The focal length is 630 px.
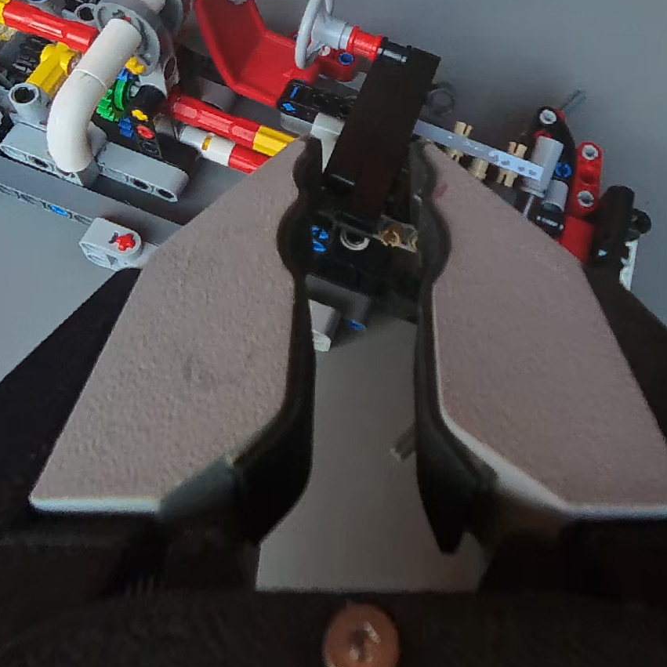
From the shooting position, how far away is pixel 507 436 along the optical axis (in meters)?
0.073

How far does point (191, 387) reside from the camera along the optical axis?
3.15 inches

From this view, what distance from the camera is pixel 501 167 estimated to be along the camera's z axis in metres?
0.161

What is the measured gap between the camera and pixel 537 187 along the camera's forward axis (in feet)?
0.533

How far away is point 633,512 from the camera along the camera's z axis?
0.219 feet

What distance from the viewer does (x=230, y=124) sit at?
0.537 feet

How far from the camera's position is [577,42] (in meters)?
0.221

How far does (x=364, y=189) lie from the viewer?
0.139 meters

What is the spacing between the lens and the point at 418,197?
0.118m
